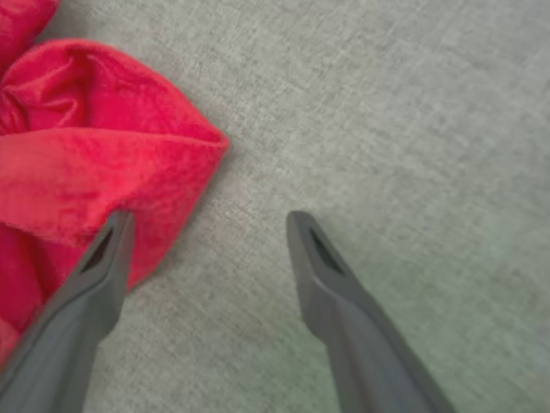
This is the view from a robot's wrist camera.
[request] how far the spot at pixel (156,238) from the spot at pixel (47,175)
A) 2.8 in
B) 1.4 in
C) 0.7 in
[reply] B)
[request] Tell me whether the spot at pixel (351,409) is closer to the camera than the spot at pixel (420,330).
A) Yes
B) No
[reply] A)
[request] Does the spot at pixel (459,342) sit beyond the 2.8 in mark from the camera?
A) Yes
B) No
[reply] A)
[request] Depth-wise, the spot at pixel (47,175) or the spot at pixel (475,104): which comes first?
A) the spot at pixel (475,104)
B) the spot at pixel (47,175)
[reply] B)
